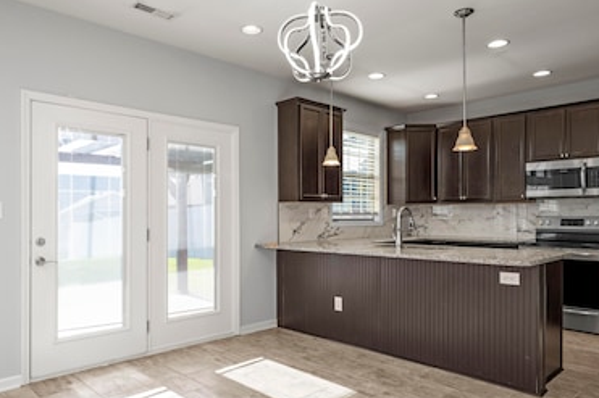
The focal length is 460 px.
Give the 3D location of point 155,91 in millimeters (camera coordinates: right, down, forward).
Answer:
(-1265, -932, 4089)

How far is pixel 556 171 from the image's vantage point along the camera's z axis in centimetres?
538

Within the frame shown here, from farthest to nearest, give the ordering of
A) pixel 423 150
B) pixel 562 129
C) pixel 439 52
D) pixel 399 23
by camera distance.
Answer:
pixel 423 150
pixel 562 129
pixel 439 52
pixel 399 23

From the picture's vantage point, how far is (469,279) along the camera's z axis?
3526mm

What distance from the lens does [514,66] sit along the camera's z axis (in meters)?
5.01

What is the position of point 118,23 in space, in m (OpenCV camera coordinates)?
(-1.44, -1.38, 3.74)

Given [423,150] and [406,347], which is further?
[423,150]

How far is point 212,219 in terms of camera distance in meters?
4.47

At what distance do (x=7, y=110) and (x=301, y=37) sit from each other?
2388 mm

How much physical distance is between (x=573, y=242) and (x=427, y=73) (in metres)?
2.55

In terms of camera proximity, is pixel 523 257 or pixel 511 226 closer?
pixel 523 257

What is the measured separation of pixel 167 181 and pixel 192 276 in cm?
93

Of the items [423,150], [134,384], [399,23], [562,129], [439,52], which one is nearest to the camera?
[134,384]

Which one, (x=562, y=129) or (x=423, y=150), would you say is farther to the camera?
(x=423, y=150)

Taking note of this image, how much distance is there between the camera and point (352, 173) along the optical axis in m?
6.26

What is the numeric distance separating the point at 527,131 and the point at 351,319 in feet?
10.4

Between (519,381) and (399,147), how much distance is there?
384 cm

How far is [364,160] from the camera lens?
21.2ft

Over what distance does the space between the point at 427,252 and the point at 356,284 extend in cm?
75

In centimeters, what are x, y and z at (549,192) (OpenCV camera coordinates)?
(282, -5, 542)

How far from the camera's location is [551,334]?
3.38 m

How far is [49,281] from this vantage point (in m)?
3.37

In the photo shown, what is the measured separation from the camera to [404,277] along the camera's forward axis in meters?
3.94
